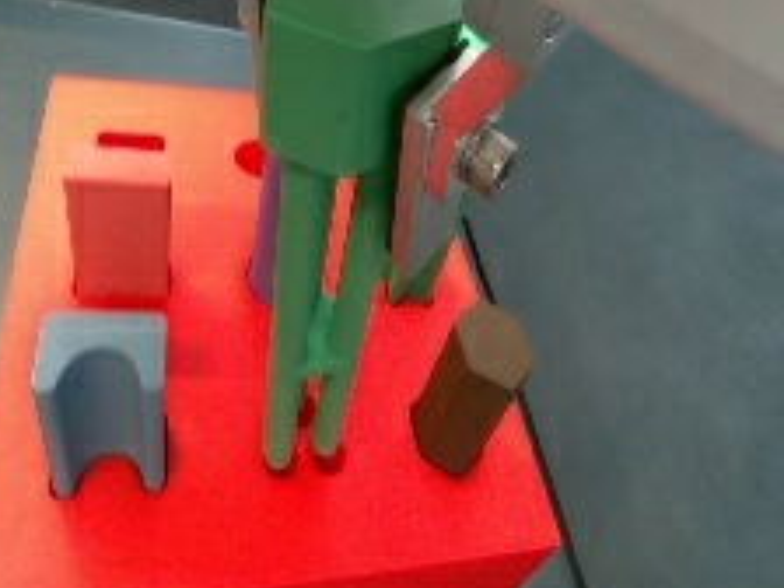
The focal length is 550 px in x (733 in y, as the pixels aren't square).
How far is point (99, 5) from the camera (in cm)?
44.9
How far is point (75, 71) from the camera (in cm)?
40.1
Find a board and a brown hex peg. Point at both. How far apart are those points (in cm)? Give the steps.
Board: pixel (222, 547), depth ≈ 19.8 cm
Brown hex peg: pixel (474, 390), depth ≈ 20.6 cm
Difference across the image ≈ 10.3 cm
Depth difference = 20.6 - 19.8 = 0.8 cm
Straight-line distance = √(difference across the image² + depth difference²) = √(10.3² + 0.8²) = 10.3 cm
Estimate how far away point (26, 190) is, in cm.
33.1
